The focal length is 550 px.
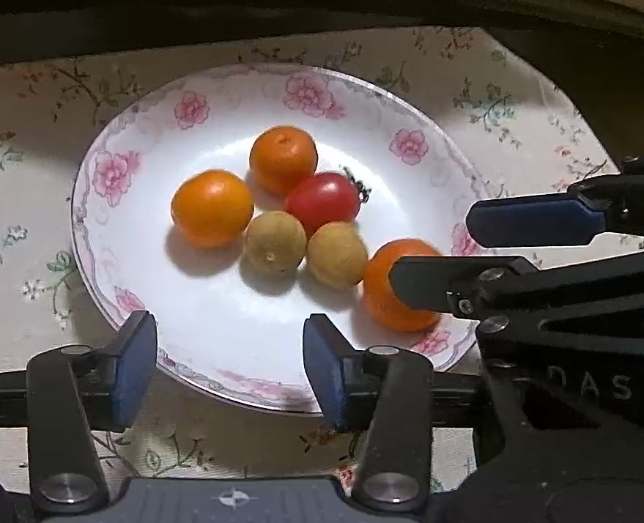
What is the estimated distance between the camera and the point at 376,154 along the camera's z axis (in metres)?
0.278

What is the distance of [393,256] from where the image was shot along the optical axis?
8.41 inches

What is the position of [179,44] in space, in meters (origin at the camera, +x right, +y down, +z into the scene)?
(-0.077, -0.120, 0.279)

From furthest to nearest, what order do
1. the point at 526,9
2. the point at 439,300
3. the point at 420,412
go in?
1. the point at 526,9
2. the point at 439,300
3. the point at 420,412

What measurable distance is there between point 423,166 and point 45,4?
0.214 m

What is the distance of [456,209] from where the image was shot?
25.4 cm

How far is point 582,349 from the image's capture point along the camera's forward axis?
0.103 m

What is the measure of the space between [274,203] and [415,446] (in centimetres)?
18.9

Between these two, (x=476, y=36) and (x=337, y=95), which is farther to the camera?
(x=476, y=36)

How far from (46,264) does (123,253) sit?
0.041 metres

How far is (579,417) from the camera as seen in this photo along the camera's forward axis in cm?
8.1

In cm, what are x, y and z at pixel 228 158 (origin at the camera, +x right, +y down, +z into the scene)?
(-4.6, -5.0, 26.2)

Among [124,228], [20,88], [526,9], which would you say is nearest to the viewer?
[124,228]

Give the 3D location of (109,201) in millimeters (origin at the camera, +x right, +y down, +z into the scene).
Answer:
(-89, -24, 217)

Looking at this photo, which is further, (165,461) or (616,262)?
(165,461)

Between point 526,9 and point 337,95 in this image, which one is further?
point 526,9

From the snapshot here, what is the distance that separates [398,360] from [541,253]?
0.199 meters

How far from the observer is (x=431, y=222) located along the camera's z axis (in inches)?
10.17

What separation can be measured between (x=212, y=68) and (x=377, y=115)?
0.093 m

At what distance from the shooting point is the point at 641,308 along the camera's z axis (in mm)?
102

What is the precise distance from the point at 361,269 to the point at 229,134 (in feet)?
0.331

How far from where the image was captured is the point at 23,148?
24.9 cm

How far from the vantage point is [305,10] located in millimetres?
288
